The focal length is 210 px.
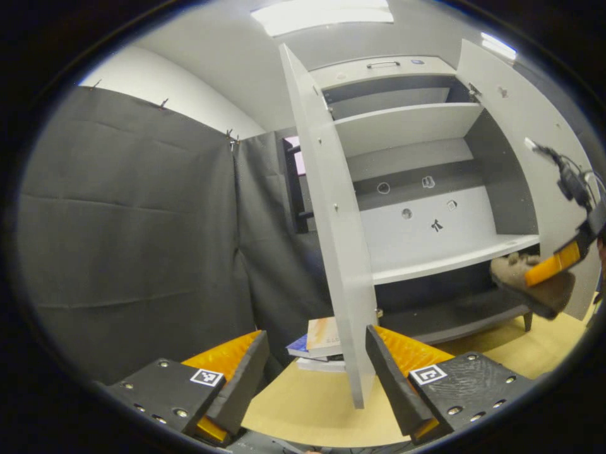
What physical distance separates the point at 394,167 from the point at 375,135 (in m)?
0.158

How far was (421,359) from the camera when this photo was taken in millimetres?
76

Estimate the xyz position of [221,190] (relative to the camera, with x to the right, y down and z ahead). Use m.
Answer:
(-0.507, -0.255, 1.161)

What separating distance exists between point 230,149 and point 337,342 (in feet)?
5.070

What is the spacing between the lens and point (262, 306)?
1.064 meters

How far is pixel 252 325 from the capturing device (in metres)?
0.983

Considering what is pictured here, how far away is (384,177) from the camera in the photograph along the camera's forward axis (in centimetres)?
67.2

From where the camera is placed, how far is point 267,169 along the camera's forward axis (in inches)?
47.96

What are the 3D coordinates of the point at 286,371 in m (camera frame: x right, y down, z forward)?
(-0.072, 0.633, 0.588)

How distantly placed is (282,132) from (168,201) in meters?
0.943

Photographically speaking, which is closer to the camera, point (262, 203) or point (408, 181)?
point (408, 181)

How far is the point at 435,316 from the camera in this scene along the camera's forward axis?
0.404 metres

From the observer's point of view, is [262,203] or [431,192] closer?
[431,192]

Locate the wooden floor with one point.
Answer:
(310,404)

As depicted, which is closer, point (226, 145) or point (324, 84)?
point (324, 84)

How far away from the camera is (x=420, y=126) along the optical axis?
494mm

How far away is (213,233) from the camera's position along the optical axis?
1.006m

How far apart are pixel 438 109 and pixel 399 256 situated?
563 mm
